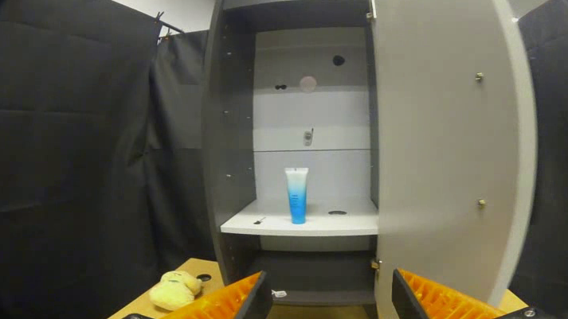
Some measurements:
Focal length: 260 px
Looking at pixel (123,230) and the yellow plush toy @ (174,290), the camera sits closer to the yellow plush toy @ (174,290).
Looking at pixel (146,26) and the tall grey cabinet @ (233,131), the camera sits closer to the tall grey cabinet @ (233,131).
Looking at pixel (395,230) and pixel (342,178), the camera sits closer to pixel (395,230).
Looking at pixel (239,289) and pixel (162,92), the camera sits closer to pixel (239,289).
